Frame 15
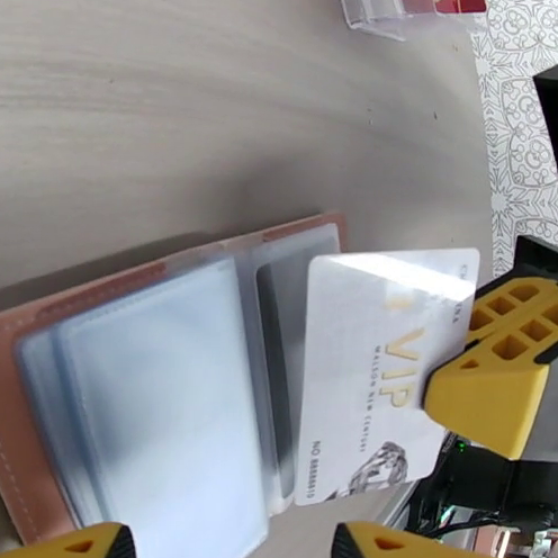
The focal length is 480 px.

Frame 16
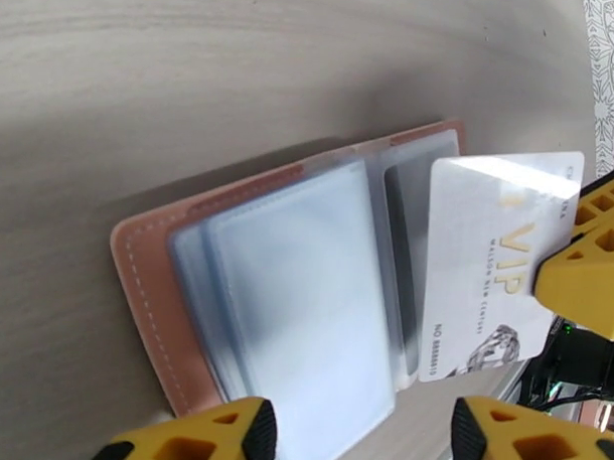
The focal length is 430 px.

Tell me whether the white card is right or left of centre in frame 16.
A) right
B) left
A) right
